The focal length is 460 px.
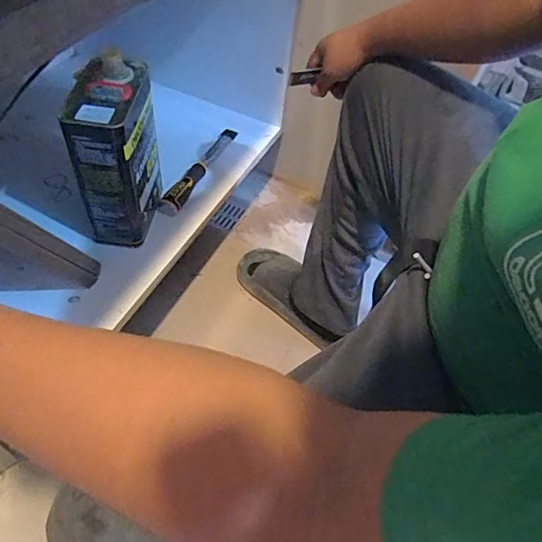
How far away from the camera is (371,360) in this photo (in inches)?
13.84

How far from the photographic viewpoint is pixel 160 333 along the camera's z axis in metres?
0.902

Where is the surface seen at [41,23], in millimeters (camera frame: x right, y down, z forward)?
(-187, -202, 378)

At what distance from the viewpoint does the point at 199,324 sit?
0.921m

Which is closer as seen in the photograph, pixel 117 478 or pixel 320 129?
pixel 117 478

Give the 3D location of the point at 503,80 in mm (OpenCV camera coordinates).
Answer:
(342, -280, 683)

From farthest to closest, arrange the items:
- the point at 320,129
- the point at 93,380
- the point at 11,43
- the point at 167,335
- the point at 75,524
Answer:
the point at 320,129 → the point at 167,335 → the point at 11,43 → the point at 75,524 → the point at 93,380

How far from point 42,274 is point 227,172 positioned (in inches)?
15.85

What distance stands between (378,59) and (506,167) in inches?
14.73

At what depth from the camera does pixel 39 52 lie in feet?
1.283

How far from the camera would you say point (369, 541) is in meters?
0.183

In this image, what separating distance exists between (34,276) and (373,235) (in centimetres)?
55.9

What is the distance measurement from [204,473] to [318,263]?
63.2 centimetres

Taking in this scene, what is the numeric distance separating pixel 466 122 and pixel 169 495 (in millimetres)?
493

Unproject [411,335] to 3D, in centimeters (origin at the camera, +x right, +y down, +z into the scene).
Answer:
(11.1, 5.1, 36.7)

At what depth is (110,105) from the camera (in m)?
0.652

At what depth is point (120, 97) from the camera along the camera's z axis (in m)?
0.666

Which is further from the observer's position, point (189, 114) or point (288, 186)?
point (288, 186)

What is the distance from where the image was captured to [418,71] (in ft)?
1.853

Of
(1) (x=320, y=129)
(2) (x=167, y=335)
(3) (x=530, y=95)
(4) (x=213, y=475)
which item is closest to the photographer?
(4) (x=213, y=475)

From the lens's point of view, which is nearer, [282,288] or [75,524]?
[75,524]

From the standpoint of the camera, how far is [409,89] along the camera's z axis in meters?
0.558

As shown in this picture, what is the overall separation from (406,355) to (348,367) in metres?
0.045
